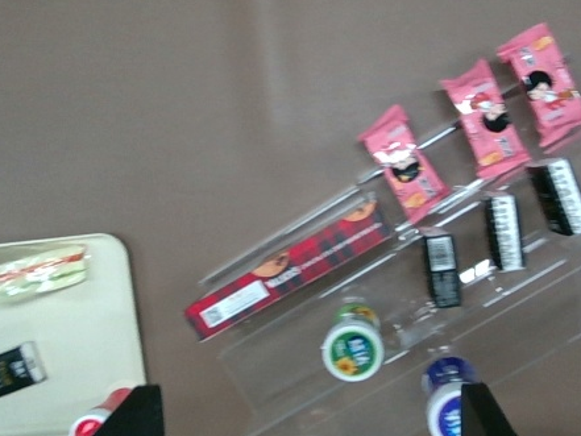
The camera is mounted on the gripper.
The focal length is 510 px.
Query: Tell me the distance from the camera to the tray located at [81, 333]. Measure in cm. Number only.
Result: 70.2
Query: Tell me how far into the scene the spot at [547, 52] sits, measured from the camera. Measure in cm. Number only.
Result: 51.1
Query: From the camera, how far is the spot at [365, 29] (cm)? Number only.
Result: 60.9
Query: depth from camera for the spot at [243, 173]
Measure in cm. Number only.
Result: 64.9
Query: Ranking the spot at [29, 383] and the spot at [482, 264] by distance from the camera, which comes out farther?
Result: spot at [29, 383]
